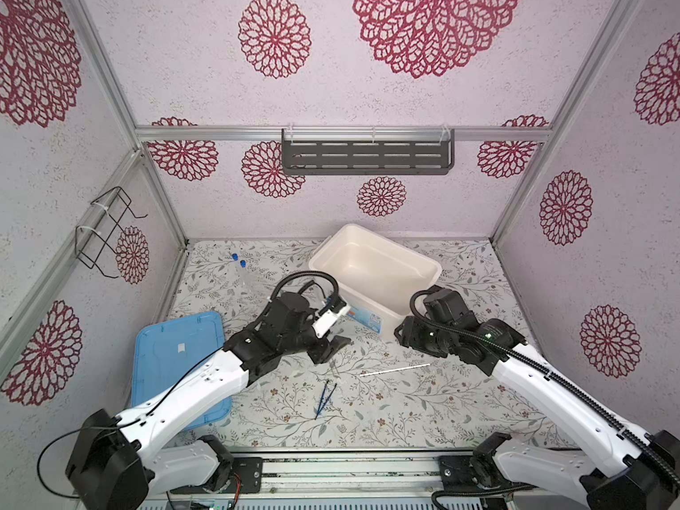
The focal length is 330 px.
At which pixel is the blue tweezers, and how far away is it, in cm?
(321, 404), 85.7 cm
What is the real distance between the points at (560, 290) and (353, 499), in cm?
79.9
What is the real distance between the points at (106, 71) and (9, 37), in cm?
23.1
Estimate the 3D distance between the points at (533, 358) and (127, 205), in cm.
96.4
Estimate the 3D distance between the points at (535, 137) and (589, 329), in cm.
55.1
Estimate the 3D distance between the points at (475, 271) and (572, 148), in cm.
44.5
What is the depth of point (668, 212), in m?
0.66
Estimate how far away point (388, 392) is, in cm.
88.2
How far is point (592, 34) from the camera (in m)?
0.78
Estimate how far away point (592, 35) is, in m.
0.78
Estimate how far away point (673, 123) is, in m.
0.65
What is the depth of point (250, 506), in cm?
72.1
